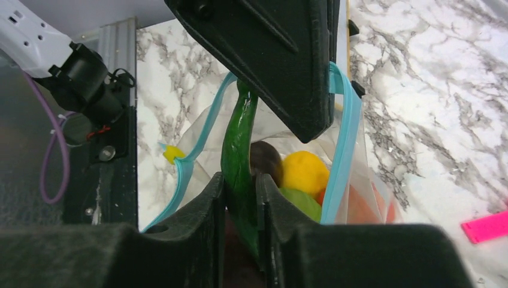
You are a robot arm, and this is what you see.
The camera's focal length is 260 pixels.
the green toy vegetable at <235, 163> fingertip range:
2 cm
